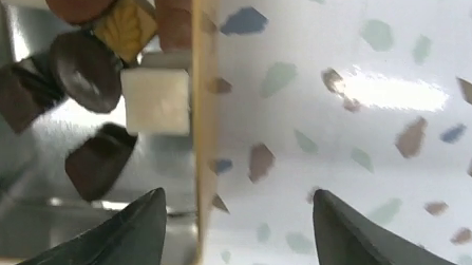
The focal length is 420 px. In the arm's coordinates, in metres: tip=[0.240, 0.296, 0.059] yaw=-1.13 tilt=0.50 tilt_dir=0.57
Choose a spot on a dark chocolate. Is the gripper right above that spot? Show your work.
Dark chocolate: at (94, 165)
Going straight down, the gripper lands at: (247, 146)
Error right in the picture ≈ -0.066 m
Error up in the picture ≈ -0.001 m
Picture right, in the arm's axes = (cos(yaw), sin(yaw)) = (cos(-1.13), sin(-1.13)) = (0.427, -0.904)
Picture up, in the arm's axes = (-sin(yaw), cos(yaw)) = (0.904, 0.427)
Move = error right * picture right + error up * picture up = -0.066 * (0.427, -0.904) + (-0.001) * (0.904, 0.427) = (-0.029, 0.059) m
New position = tip + move = (0.240, 0.296) + (-0.029, 0.059) = (0.211, 0.355) m
Distance to move = sqrt((-0.029)^2 + 0.059^2) = 0.066 m
Lined up (within 0.02 m)? 0.066 >= 0.02, so no
